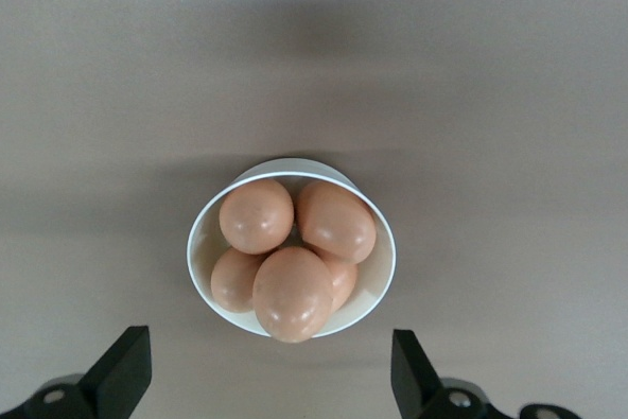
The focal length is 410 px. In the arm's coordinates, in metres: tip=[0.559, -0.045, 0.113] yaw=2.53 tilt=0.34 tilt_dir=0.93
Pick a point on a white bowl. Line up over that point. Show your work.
White bowl: pixel (206, 245)
Where the gripper would land: (280, 259)
Offset right in the image: about -0.047 m
Offset up in the image: about -0.015 m (as if seen from straight overhead; perspective puts the point's pixel above the landing spot)
Image right, in the arm's axes = (cos(yaw), sin(yaw)) = (cos(2.53), sin(2.53)) = (-0.819, 0.574)
Image up, in the arm's axes = (-sin(yaw), cos(yaw)) = (-0.574, -0.819)
Move = offset right * image right + offset up * image up = -0.047 * (-0.819, 0.574) + (-0.015) * (-0.574, -0.819) = (0.047, -0.015) m
Target = tip + move = (0.559, -0.045) + (0.047, -0.015) = (0.606, -0.060) m
Length of the move = sqrt(0.047^2 + (-0.015)^2) = 0.049 m
Already lined up (within 0.02 m)? 0.049 >= 0.02, so no
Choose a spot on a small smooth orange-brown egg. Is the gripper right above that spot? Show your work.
Small smooth orange-brown egg: pixel (258, 210)
Where the gripper would land: (280, 259)
Offset right in the image: about -0.012 m
Offset up in the image: about 0.020 m
Image right, in the arm's axes = (cos(yaw), sin(yaw)) = (cos(2.53), sin(2.53)) = (-0.819, 0.574)
Image up, in the arm's axes = (-sin(yaw), cos(yaw)) = (-0.574, -0.819)
Move = offset right * image right + offset up * image up = -0.012 * (-0.819, 0.574) + 0.020 * (-0.574, -0.819) = (-0.002, -0.023) m
Target = tip + move = (0.559, -0.045) + (-0.002, -0.023) = (0.557, -0.068) m
Length of the move = sqrt((-0.002)^2 + (-0.023)^2) = 0.023 m
Lined up (within 0.02 m)? 0.023 >= 0.02, so no
